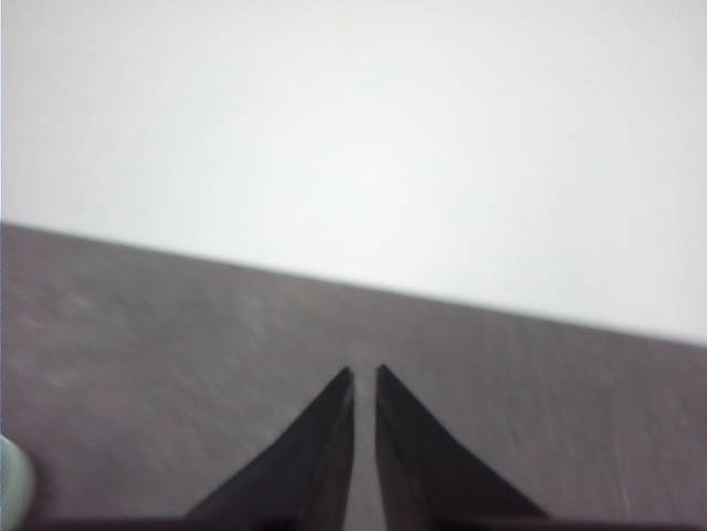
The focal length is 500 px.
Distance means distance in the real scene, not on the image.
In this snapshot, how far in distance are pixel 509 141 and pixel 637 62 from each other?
7.12 inches

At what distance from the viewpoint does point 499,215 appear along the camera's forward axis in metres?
0.754

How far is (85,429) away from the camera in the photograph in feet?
1.542

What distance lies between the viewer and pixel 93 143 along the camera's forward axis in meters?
0.822

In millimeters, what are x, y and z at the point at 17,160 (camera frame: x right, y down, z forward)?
(-589, -176, 853)

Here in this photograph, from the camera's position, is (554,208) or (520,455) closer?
(520,455)

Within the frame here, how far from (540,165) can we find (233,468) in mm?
561

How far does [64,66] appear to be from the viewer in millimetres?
786

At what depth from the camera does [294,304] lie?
29.06 inches

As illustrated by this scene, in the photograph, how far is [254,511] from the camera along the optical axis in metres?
0.067

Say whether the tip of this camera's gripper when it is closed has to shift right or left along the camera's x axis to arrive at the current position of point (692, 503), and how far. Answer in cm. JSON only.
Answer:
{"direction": "right", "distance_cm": 32.0}

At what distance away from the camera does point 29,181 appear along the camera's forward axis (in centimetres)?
86.3

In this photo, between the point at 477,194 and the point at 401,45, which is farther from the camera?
the point at 477,194

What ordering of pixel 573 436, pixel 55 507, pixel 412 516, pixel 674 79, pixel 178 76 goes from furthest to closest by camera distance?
pixel 178 76, pixel 674 79, pixel 573 436, pixel 55 507, pixel 412 516

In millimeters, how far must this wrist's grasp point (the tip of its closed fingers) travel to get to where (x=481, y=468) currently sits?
48

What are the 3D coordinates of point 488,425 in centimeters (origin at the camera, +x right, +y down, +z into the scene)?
(14.0, 17.8, 55.2)

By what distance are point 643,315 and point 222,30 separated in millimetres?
763

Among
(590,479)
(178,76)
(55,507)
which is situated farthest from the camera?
(178,76)

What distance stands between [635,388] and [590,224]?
23.7 cm

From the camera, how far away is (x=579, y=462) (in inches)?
20.35

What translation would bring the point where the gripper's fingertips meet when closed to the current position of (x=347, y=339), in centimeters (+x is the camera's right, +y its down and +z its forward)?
(-2.1, 7.1, 54.7)

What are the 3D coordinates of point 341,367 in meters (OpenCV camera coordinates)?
(-0.025, 0.127, 0.610)

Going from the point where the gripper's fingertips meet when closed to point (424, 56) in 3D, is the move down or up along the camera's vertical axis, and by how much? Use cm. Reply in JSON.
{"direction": "up", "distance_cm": 31.6}

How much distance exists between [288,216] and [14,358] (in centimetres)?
41.4

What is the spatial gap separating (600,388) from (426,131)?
1.381ft

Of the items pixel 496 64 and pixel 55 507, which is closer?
pixel 55 507

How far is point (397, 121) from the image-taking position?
2.400ft
